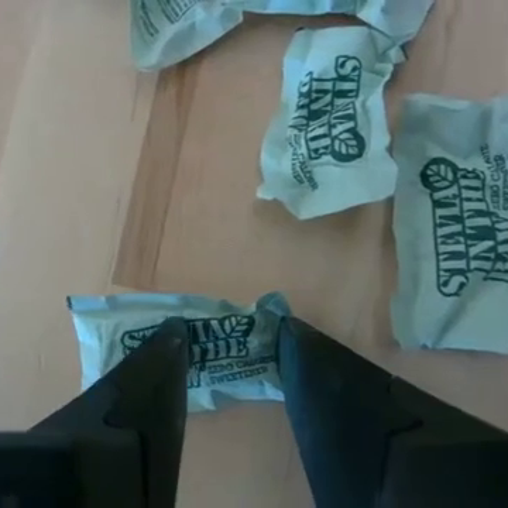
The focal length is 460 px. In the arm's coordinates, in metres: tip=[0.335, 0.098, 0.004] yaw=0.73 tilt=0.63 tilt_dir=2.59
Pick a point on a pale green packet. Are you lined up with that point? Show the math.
Pale green packet: at (326, 162)
Where the gripper would land if lowered vertically: (237, 337)
Gap right in the picture ~ 0.023 m
Gap up in the picture ~ 0.038 m
Picture right, in the arm's axes = (cos(yaw), sin(yaw)) = (cos(0.73), sin(0.73)) = (0.745, 0.667)
Picture up, in the arm's axes = (-sin(yaw), cos(yaw)) = (-0.667, 0.745)
Move = gap right * picture right + gap up * picture up = 0.023 * (0.745, 0.667) + 0.038 * (-0.667, 0.745) = (-0.008, 0.044) m
Target = tip + move = (0.335, 0.098) + (-0.008, 0.044) = (0.327, 0.142) m
Distance to move = sqrt((-0.008)**2 + 0.044**2) = 0.045 m
Lined up (within 0.02 m)? 0.045 >= 0.02, so no
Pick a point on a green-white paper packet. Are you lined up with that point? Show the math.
Green-white paper packet: at (467, 143)
Where the gripper would land if lowered vertically: (237, 337)
Gap right in the picture ~ 0.054 m
Gap up in the picture ~ 0.041 m
Picture right, in the arm's axes = (cos(yaw), sin(yaw)) = (cos(0.73), sin(0.73)) = (0.745, 0.667)
Picture up, in the arm's axes = (-sin(yaw), cos(yaw)) = (-0.667, 0.745)
Move = gap right * picture right + gap up * picture up = 0.054 * (0.745, 0.667) + 0.041 * (-0.667, 0.745) = (0.013, 0.067) m
Target = tip + move = (0.335, 0.098) + (0.013, 0.067) = (0.348, 0.165) m
Distance to move = sqrt(0.013**2 + 0.067**2) = 0.068 m
Lined up (within 0.02 m)? 0.068 >= 0.02, so no
